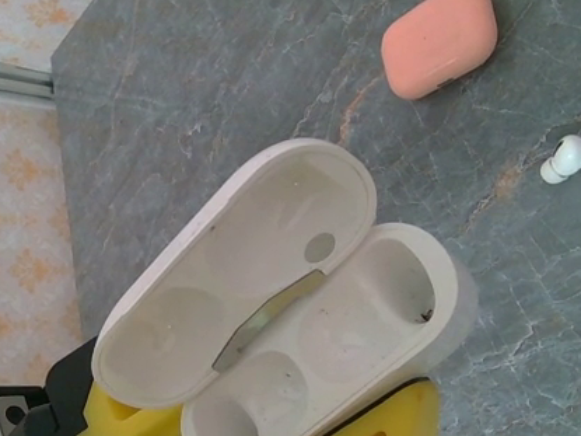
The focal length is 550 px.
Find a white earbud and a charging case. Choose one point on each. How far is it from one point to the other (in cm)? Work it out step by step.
White earbud: pixel (576, 154), depth ≈ 23.8 cm
Charging case: pixel (286, 310), depth ≈ 11.2 cm
Offset in the image plane ≈ 15.5 cm
Depth offset = 23.8 - 11.2 = 12.6 cm
Distance = √(offset in the image plane² + depth offset²) = √(15.5² + 12.6²) = 20.0 cm
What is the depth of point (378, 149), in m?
0.332
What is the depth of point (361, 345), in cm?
10.5
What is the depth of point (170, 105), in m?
0.506
